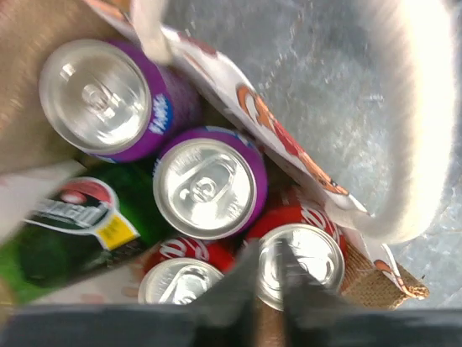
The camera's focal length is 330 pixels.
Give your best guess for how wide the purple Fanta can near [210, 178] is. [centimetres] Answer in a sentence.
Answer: Side to side, the width of the purple Fanta can near [210, 178] is about 6.2 cm.
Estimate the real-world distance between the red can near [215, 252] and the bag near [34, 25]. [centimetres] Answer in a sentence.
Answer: In the real scene, the red can near [215, 252] and the bag near [34, 25] are separated by 11.8 cm, point to point.
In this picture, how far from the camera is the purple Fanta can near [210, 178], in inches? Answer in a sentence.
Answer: The camera sees the purple Fanta can near [210, 178] at a depth of 6.9 in.
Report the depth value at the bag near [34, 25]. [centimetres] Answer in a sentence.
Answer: From the viewpoint of this photo, the bag near [34, 25] is 13.1 cm away.
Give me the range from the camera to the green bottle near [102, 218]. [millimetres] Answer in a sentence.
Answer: The green bottle near [102, 218] has a depth from the camera of 170 mm.
